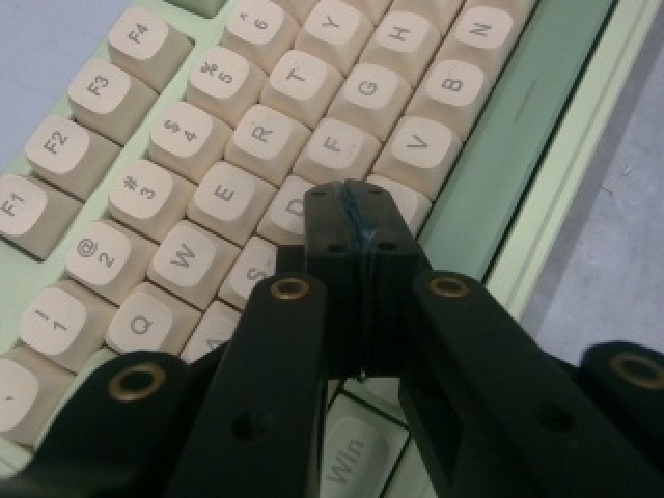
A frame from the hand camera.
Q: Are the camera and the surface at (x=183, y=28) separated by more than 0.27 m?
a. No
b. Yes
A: a
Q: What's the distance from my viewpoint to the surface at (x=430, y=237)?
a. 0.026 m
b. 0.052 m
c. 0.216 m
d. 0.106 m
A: d
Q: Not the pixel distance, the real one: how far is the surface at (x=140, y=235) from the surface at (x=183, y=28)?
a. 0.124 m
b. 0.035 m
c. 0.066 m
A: c
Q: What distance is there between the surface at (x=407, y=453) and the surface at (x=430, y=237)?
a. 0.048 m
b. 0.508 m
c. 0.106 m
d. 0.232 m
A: a
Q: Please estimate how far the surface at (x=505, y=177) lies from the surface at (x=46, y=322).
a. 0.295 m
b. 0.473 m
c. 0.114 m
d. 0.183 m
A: c
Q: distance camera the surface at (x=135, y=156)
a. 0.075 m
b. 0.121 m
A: b
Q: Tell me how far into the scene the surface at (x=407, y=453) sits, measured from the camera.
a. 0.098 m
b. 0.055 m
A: a
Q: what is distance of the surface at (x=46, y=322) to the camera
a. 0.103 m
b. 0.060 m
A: a
